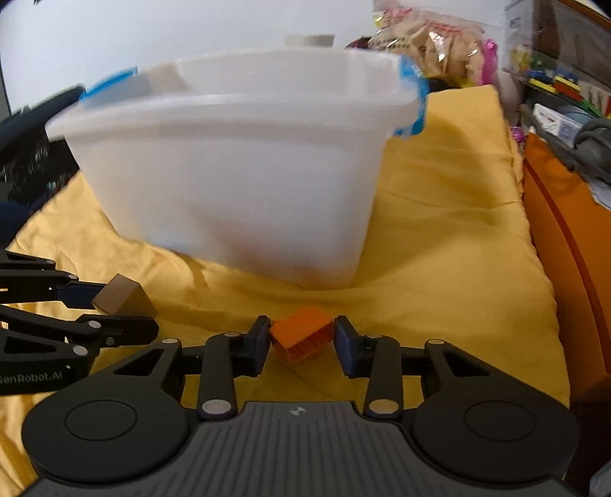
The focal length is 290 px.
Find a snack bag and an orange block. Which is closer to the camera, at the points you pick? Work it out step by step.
Snack bag: pixel (432, 42), depth ≈ 33.1 cm
Orange block: pixel (302, 337), depth ≈ 13.0 cm
Compare the depths: 13.0 < 33.1
Answer: orange block
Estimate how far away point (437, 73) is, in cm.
36.2
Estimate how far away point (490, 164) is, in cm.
26.9
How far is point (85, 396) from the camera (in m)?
0.048
